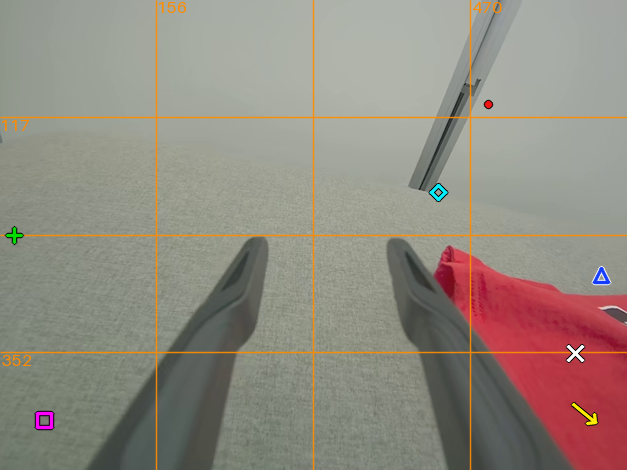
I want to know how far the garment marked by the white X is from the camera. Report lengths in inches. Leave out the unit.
7.5
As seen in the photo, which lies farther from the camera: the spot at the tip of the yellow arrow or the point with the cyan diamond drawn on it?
point with the cyan diamond drawn on it
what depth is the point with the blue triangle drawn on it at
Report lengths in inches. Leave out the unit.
12.9
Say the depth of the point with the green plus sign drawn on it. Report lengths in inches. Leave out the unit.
9.1
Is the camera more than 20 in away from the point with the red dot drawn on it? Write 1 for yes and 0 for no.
1
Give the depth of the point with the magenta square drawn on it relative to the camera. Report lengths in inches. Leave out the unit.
5.7
